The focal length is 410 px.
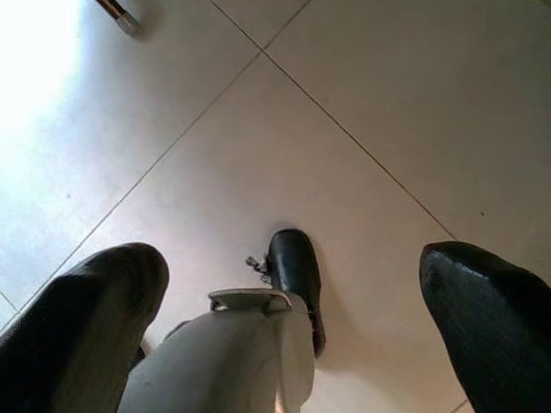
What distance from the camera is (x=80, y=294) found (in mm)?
67

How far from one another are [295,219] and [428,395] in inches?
12.72

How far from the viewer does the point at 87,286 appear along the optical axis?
6.9cm

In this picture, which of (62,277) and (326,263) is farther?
(326,263)

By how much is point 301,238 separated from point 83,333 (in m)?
0.539

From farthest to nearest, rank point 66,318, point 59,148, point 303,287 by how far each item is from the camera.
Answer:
point 59,148 → point 303,287 → point 66,318

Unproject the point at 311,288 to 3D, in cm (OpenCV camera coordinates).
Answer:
(5.1, 11.6, 57.5)

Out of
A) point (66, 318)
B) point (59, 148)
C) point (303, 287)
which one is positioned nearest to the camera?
point (66, 318)

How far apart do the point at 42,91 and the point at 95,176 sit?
0.169 m

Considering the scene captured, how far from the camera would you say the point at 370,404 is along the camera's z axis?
0.602m

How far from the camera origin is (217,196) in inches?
24.58

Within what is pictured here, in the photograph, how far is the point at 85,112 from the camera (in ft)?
2.141

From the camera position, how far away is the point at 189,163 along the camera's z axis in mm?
629

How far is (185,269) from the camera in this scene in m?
0.637

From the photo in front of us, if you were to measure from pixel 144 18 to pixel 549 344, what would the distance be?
698 millimetres

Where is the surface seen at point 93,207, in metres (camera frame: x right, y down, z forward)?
(-0.295, 0.001, 0.657)

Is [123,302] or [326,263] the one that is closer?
[123,302]

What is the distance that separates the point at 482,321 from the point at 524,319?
0.033 feet

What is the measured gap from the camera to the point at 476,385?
0.251 ft

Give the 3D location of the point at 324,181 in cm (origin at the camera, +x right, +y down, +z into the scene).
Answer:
(7.2, -3.6, 60.2)

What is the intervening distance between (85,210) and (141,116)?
178mm

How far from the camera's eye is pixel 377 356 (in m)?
0.598

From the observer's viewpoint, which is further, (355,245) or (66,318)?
(355,245)
